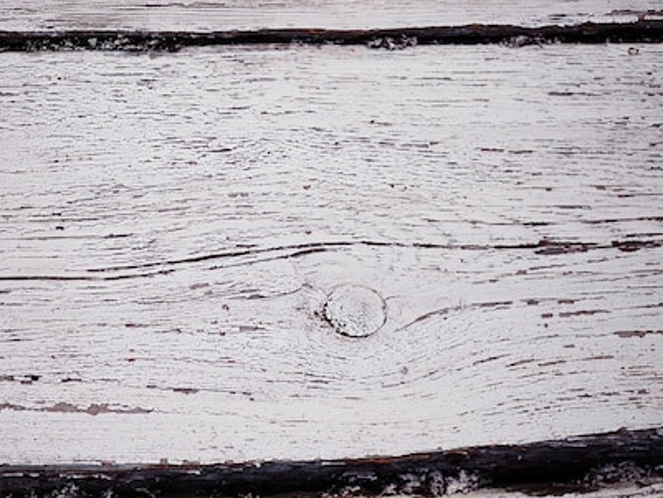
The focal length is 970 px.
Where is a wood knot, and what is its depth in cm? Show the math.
Location: (356, 311)
Endpoints: (326, 306), (386, 316)
Size in pixels = sqrt((386 - 326)**2 + (316 - 306)**2) = 61 px
Actual size ~ 2.0 cm
Depth = focal length * actual size / size in pixels = 970 * 2.0 / 61 = 31.8 cm
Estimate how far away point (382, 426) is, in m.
0.313
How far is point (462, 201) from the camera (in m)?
0.331
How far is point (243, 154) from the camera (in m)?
0.336
